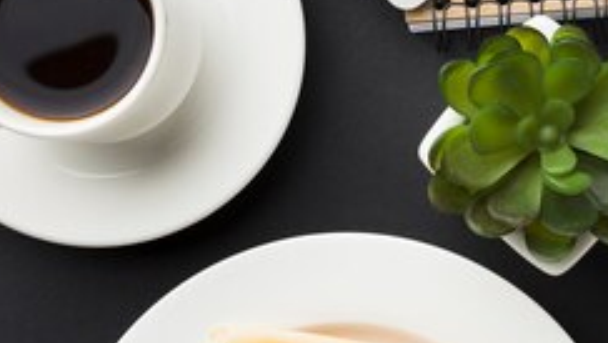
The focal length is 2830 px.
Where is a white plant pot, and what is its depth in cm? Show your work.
Position in the image: (521, 234)
Edges: (524, 23), (569, 269)
Size in pixels = sqrt((569 - 524)^2 + (269 - 23)^2) = 250 px
Real size: about 6.5 cm
Distance from the camera = focal length * real size / size in pixels = 2830 * 6.5 / 250 = 73.6 cm
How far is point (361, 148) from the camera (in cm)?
77.1
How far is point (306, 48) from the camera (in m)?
0.77
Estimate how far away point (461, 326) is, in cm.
74.9
